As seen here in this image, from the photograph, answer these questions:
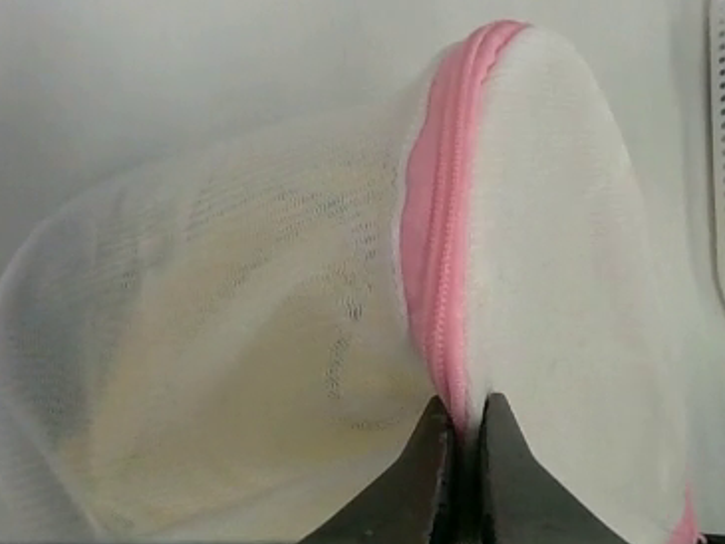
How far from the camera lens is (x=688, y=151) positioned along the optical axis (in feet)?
1.860

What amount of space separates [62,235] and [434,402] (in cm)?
18.0

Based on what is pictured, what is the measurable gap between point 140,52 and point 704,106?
455mm

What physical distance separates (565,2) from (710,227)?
212 mm

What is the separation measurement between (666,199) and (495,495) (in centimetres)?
49.3

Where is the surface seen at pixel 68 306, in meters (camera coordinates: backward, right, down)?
(-0.262, -0.093, 0.012)

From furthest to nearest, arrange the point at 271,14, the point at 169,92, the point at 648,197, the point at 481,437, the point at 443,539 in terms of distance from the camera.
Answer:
the point at 648,197, the point at 271,14, the point at 169,92, the point at 481,437, the point at 443,539

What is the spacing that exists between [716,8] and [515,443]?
60.7 cm

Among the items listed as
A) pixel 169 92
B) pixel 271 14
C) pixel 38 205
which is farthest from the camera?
pixel 271 14

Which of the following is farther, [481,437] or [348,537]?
[481,437]

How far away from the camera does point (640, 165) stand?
51.9cm

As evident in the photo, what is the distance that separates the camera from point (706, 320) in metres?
0.549

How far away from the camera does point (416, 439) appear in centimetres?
11.7

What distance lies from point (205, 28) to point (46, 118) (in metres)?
0.077

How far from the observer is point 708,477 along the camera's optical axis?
1.714 ft

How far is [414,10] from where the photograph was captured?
40.1 cm

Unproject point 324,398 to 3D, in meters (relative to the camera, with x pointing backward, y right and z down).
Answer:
(-0.186, -0.009, 0.030)

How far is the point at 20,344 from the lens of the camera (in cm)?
26.0

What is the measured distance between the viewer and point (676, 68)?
0.572 meters

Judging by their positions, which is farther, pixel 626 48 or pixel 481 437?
pixel 626 48

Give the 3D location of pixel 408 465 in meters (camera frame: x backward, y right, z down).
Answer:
(-0.105, 0.006, 0.026)

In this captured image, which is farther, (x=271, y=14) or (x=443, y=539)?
(x=271, y=14)

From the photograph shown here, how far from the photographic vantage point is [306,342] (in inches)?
7.49
